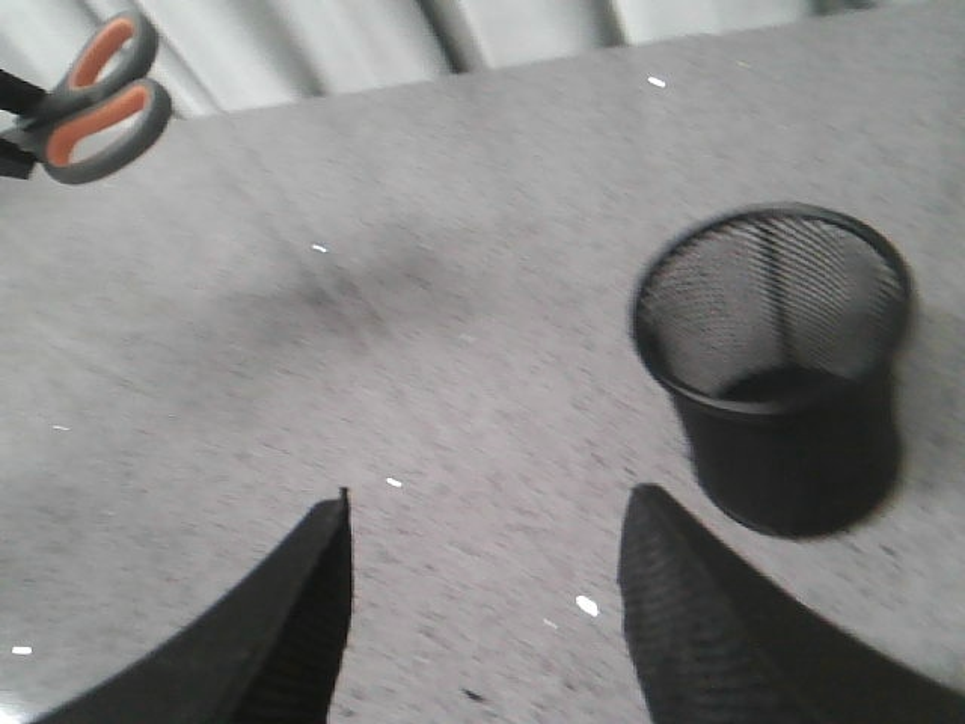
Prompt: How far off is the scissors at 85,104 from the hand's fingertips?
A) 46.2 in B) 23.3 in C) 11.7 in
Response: C)

